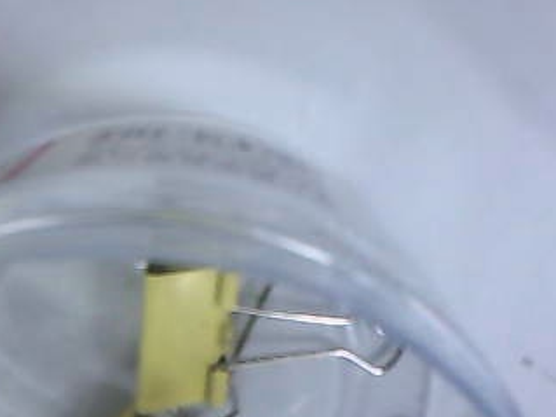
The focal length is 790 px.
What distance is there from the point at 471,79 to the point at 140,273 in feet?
0.214

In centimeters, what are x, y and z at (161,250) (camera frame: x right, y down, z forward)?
(-2.0, 0.7, 13.7)

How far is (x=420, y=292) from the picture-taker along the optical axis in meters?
0.143

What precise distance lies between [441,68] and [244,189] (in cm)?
3.8

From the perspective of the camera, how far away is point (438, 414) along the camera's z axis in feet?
0.492

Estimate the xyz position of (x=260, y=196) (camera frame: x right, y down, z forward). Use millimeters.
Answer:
(-3, -2, 137)

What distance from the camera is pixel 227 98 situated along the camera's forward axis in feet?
0.433

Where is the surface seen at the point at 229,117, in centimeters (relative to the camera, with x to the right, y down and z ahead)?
(-0.8, -1.5, 13.3)

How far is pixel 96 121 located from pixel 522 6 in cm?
7.2

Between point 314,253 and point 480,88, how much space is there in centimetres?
3.9

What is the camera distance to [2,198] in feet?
0.439

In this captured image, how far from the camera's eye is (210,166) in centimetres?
13.5

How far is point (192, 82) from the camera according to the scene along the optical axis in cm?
13.1

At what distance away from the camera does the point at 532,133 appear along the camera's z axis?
5.38 inches

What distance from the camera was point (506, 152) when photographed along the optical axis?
13.7 cm

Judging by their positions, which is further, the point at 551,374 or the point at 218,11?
the point at 551,374

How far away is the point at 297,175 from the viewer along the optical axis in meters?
0.136

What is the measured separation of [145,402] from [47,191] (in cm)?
4.0
